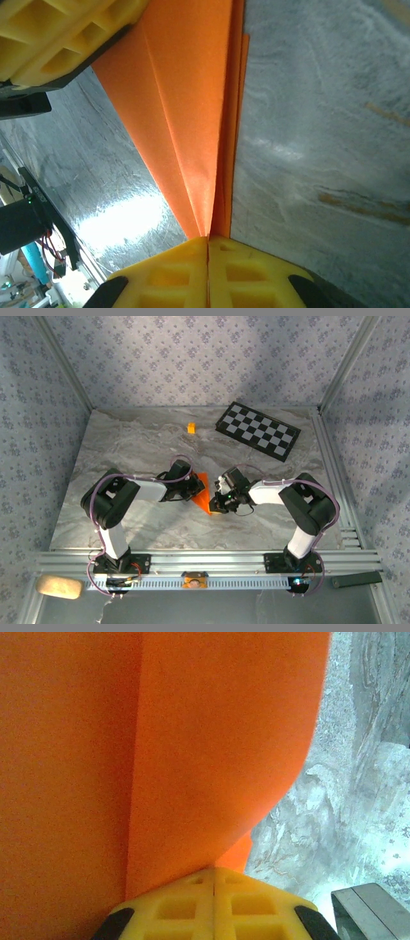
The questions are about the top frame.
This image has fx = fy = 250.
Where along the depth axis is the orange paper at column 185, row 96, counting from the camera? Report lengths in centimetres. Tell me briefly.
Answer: 7.7 cm or so.
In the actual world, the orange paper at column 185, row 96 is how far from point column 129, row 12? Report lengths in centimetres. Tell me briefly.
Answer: Best guess: 2.9 cm.
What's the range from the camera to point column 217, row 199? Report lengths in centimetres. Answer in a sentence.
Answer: Point column 217, row 199 sits about 8.2 cm away.
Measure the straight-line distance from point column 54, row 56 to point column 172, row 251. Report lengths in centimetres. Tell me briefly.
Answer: Close to 6.9 cm.
